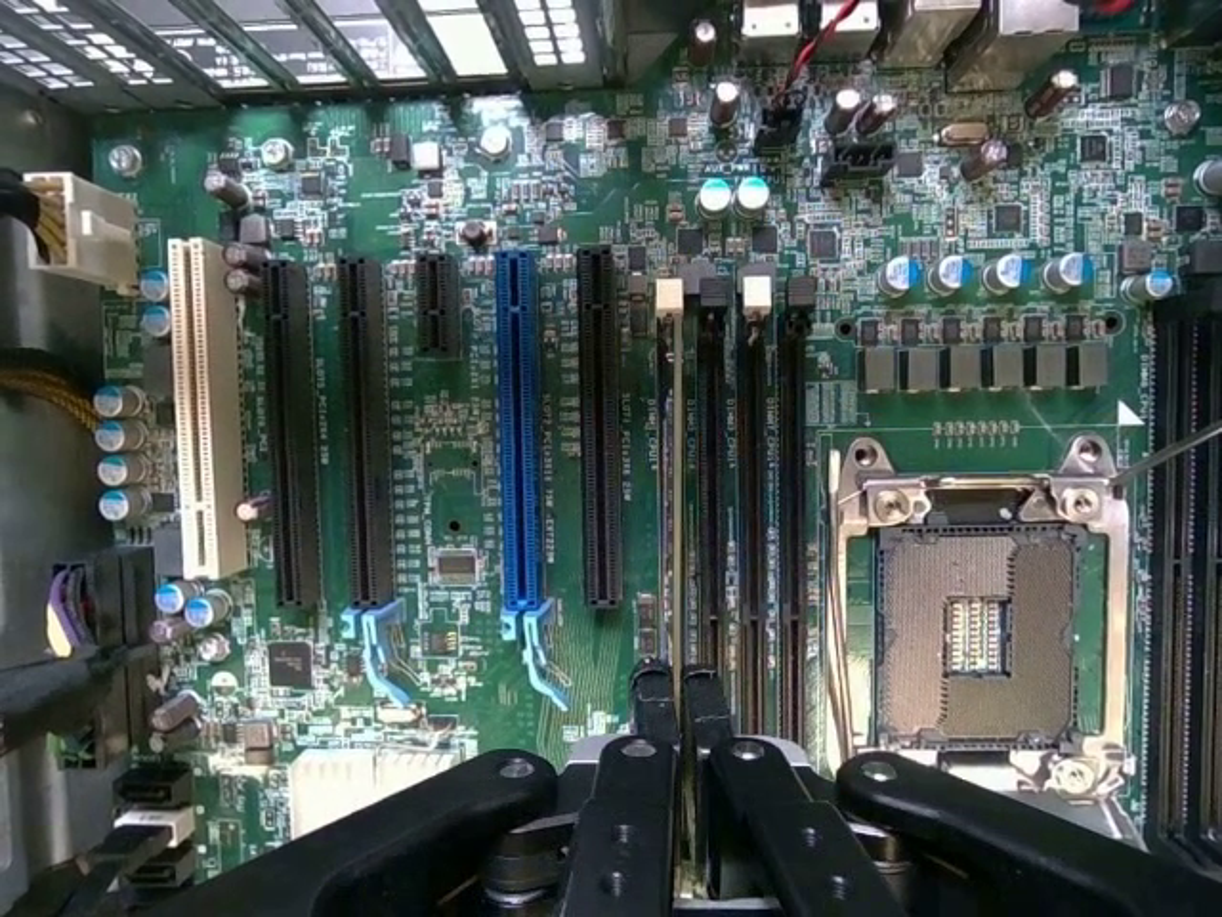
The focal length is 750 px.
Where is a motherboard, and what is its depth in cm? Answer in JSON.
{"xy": [516, 396], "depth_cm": 19.2}
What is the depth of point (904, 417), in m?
0.191
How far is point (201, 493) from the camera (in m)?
0.189
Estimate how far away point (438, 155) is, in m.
0.194
